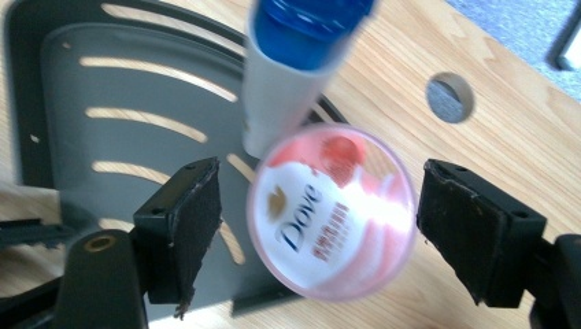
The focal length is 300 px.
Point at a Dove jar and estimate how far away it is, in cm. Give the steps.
Location: (332, 202)
Edges: (331, 124), (331, 300)
Size in the image = 300 − 124 = 176 px
Real size ≈ 9.5 cm
Distance from the camera = focal length × real size / size in the image = 300 × 9.5 / 176 = 16.2 cm
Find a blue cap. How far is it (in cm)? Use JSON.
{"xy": [303, 28], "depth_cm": 7.1}
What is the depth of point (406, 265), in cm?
23.8
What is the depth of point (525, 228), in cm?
6.4
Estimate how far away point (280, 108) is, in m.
0.121
